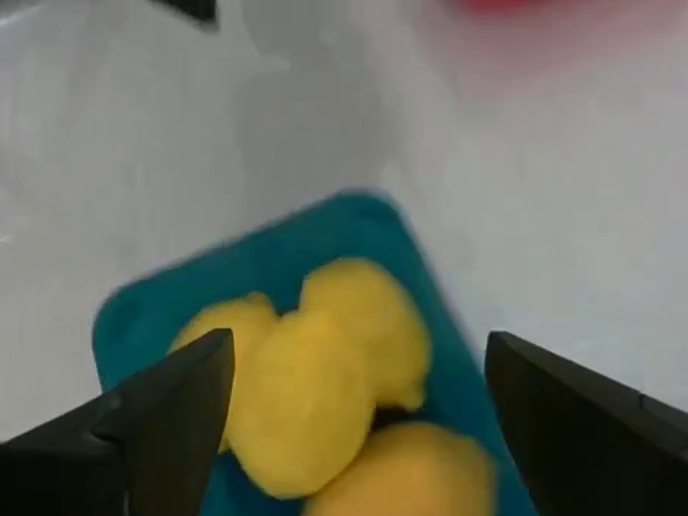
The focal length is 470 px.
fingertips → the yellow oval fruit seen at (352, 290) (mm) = 84
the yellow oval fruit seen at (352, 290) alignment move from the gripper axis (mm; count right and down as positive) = 2, 22
